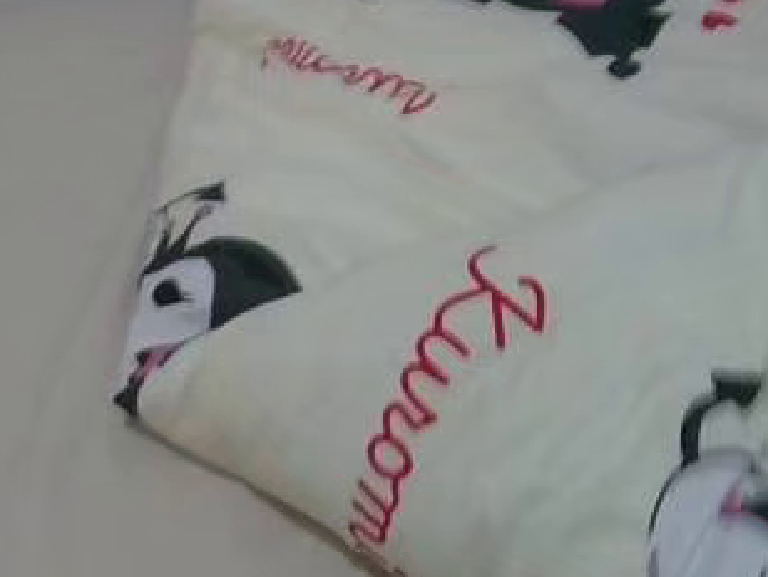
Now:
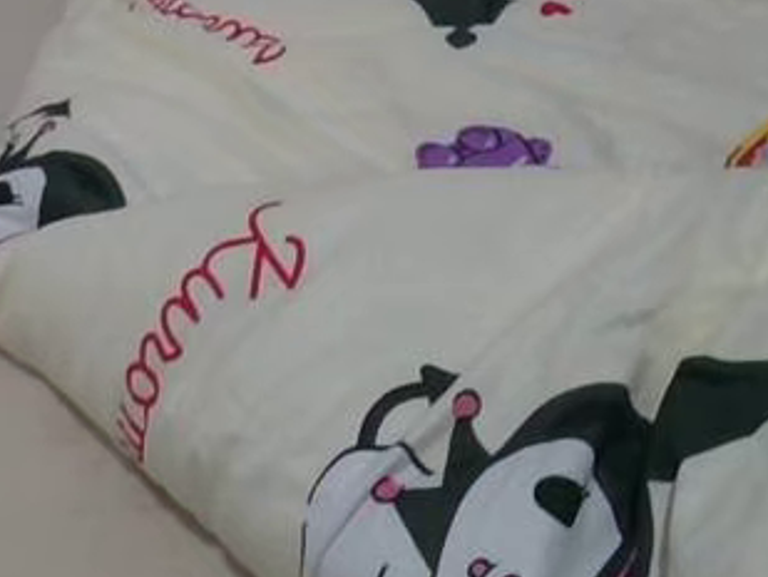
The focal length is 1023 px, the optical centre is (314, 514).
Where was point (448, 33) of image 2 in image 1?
[608, 63]
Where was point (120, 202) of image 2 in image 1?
[295, 286]
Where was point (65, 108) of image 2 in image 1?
[219, 191]
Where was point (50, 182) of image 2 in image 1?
[220, 274]
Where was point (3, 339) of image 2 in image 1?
[191, 448]
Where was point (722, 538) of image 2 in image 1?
out of view
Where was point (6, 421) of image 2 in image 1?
[202, 534]
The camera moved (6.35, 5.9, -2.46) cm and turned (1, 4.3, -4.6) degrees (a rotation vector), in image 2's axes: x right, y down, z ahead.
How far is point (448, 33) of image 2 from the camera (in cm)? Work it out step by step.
Match in image 1: (608, 63)
Lens distortion: small
With the camera's turn undone = (608, 63) rotated by (-1, -4.3, 4.6) degrees = (558, 114)
Parallax in x = 558 − 448 = 110 px
Pixels from centre = 558 − 314 = 244 px
Depth = (focal length × move right − pixels from centre × move ahead) / parallax = (1023 × 6.35 − 244 × (-2.46)) / 110 = (6496.05 − (-600.24)) / 110 = 7096.29 / 110 = 64.5 cm
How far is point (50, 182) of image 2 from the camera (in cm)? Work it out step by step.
Match in image 1: (220, 274)
Lens distortion: small
With the camera's turn undone = (220, 274) rotated by (-1, -4.3, 4.6) degrees = (162, 281)
Parallax in x = 162 − 50 = 112 px
Pixels from centre = 162 − 314 = -152 px
Depth = (focal length × move right − pixels from centre × move ahead) / parallax = (1023 × 6.35 − (-152) × (-2.46)) / 112 = (6496.05 − 373.92) / 112 = 6122.13 / 112 = 54.7 cm
